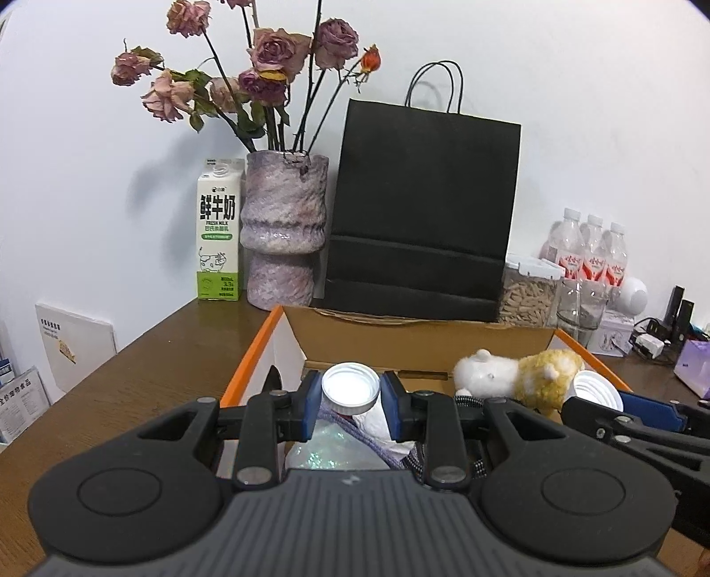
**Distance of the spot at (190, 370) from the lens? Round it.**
Its depth is about 33 cm.

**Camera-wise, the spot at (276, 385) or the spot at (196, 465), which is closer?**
The spot at (196, 465), by the look of it.

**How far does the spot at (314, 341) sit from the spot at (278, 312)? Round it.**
About 6 cm.

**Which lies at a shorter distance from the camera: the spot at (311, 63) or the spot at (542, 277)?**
The spot at (311, 63) is nearer.

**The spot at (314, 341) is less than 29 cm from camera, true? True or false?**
False.

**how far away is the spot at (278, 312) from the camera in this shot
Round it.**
Somewhere near 32 cm.

